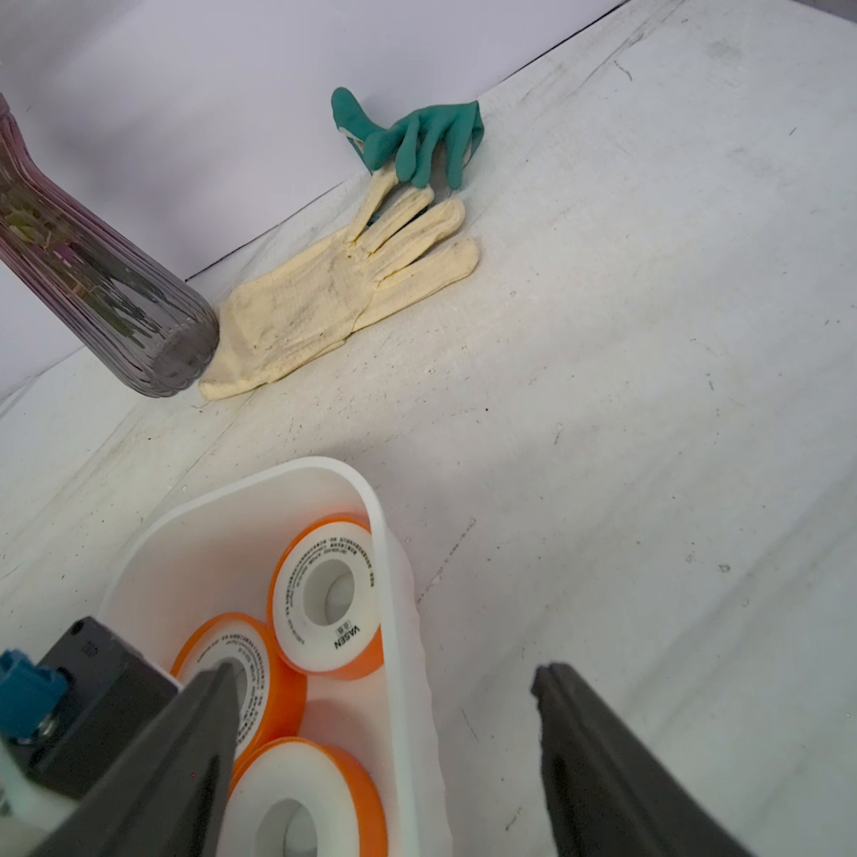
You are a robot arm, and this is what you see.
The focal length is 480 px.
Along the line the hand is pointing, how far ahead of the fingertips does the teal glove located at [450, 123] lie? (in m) 0.388 m
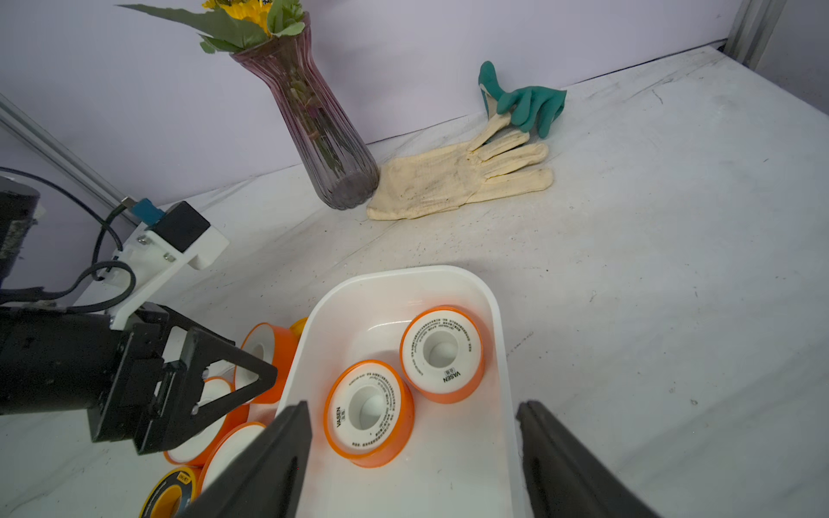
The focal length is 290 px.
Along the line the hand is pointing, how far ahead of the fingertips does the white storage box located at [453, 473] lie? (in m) 0.060 m
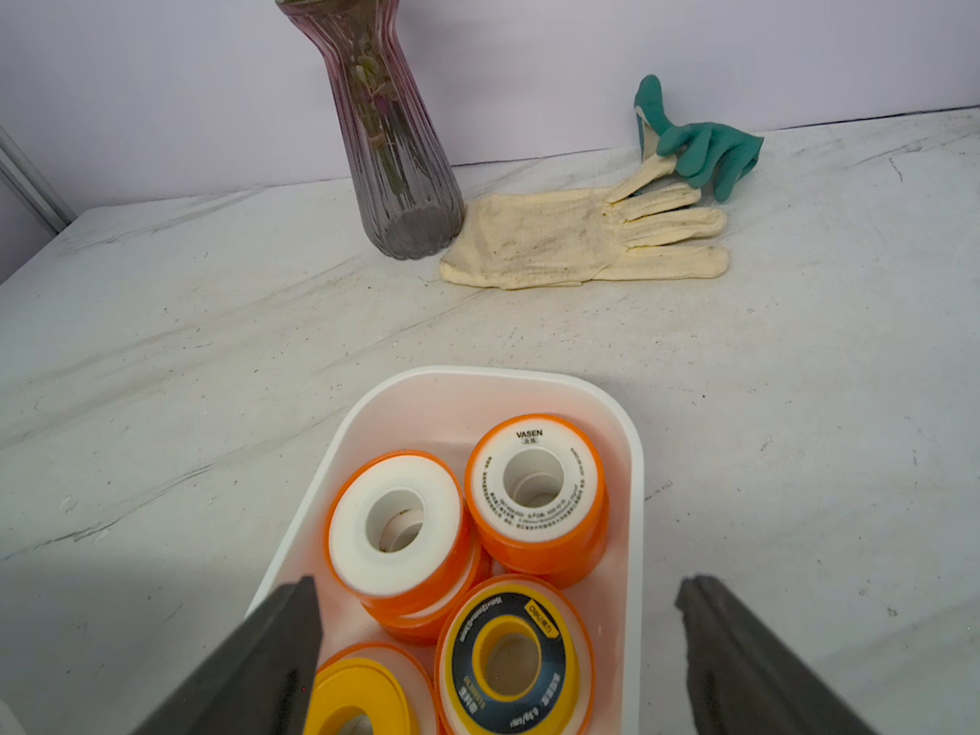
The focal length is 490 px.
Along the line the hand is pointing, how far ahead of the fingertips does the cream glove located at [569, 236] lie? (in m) 0.373 m
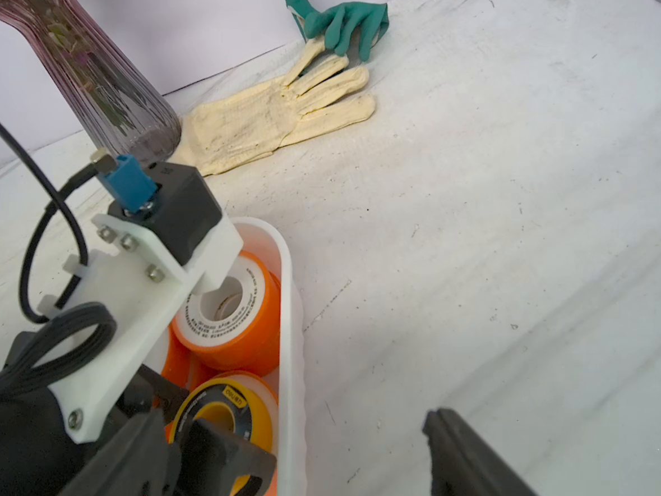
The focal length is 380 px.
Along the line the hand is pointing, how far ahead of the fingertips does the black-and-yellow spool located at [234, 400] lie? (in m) 0.085 m
